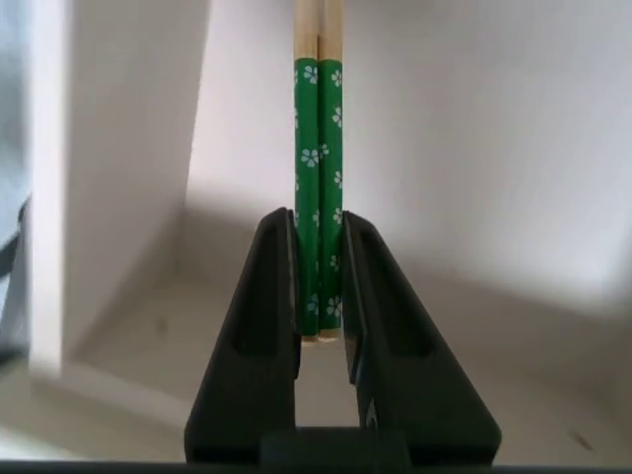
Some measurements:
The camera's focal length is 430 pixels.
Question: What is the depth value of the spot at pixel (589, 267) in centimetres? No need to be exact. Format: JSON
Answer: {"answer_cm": 30}

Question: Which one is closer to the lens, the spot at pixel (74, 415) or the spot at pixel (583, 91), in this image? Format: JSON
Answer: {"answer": "spot at pixel (74, 415)"}

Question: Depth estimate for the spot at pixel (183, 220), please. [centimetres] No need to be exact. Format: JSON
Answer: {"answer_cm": 32}

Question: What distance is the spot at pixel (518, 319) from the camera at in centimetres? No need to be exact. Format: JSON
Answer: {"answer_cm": 32}

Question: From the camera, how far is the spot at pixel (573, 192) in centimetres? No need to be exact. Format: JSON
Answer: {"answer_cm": 29}

